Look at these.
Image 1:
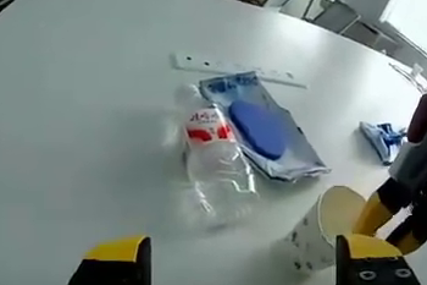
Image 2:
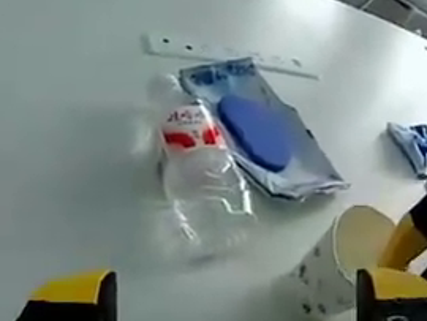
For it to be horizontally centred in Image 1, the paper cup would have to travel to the left.
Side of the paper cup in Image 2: right.
